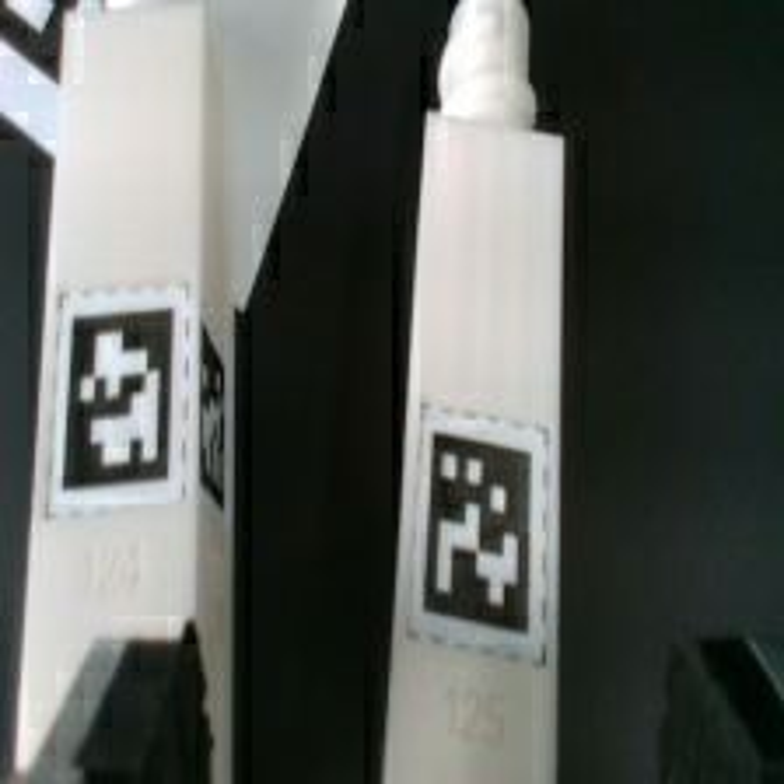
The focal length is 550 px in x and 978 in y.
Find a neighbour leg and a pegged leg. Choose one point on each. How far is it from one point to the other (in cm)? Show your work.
Neighbour leg: pixel (124, 351), depth: about 11.0 cm
Pegged leg: pixel (491, 386), depth: about 11.3 cm
Offset in the image plane: about 7.4 cm
Depth offset = 11.3 - 11.0 = 0.3 cm
Total distance = sqrt(offset in the image plane^2 + depth offset^2) = sqrt(7.4^2 + 0.3^2) = 7.4 cm
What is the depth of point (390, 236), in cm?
15.0
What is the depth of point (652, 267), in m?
0.152
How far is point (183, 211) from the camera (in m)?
0.116
